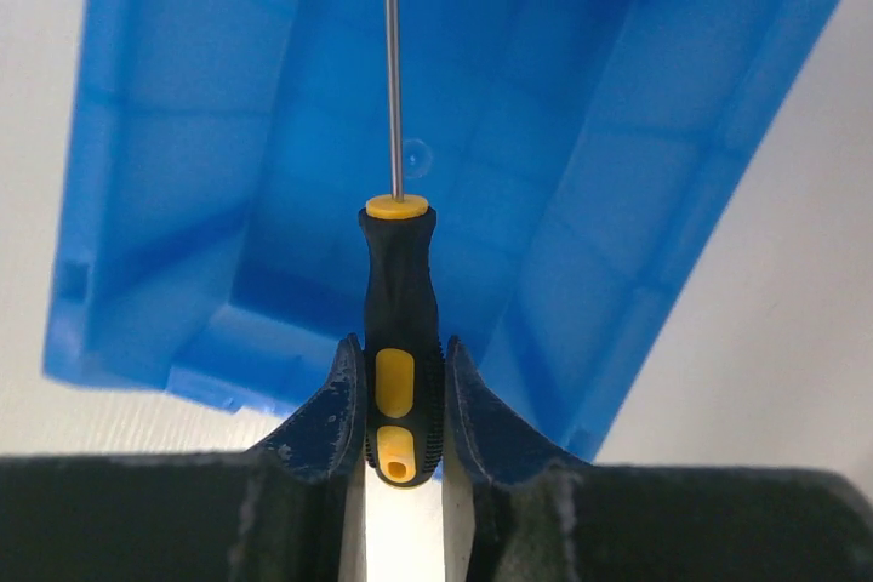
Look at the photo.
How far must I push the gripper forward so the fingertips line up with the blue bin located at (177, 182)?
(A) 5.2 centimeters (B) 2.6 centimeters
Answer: (A)
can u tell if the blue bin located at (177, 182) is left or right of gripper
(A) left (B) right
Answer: (A)
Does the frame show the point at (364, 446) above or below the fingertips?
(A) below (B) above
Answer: (A)
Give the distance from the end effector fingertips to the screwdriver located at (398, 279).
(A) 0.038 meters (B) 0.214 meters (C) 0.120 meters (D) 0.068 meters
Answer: (A)
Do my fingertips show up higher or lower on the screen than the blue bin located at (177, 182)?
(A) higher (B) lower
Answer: (B)
